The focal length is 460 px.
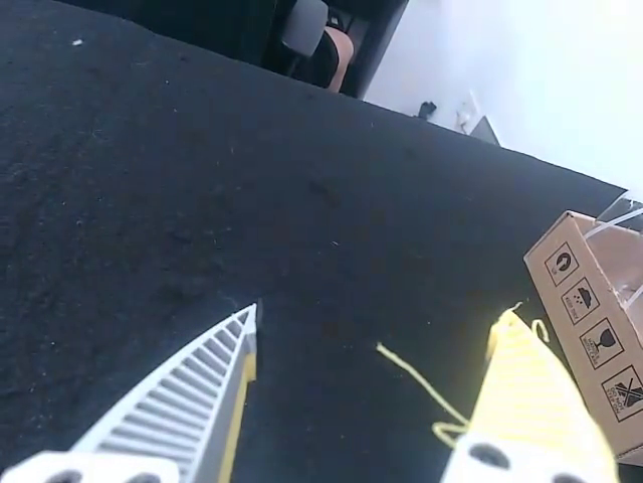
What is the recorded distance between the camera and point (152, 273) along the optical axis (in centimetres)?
24.3

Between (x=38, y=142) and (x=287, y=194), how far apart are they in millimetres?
160

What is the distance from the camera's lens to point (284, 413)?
0.704 feet

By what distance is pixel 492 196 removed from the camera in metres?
0.41

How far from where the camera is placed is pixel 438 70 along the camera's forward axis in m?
1.56

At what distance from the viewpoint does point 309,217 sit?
0.31 meters

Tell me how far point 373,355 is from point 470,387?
2.34 inches

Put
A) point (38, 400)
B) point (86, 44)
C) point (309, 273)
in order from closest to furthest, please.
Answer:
point (38, 400) < point (309, 273) < point (86, 44)

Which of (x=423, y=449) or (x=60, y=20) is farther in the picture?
(x=60, y=20)

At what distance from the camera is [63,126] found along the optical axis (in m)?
0.30

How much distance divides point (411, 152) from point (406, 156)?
0.01 m

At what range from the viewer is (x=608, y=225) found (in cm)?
31.9

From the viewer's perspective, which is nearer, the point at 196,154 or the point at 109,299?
the point at 109,299

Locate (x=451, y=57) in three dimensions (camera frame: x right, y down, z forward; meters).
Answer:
(0.479, -0.587, 1.520)

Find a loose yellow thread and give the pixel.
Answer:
(423, 383)

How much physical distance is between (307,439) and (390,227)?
168 millimetres

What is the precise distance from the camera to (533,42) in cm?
117.8

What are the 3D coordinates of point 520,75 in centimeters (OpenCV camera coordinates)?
(56.1, -41.7, 120.2)
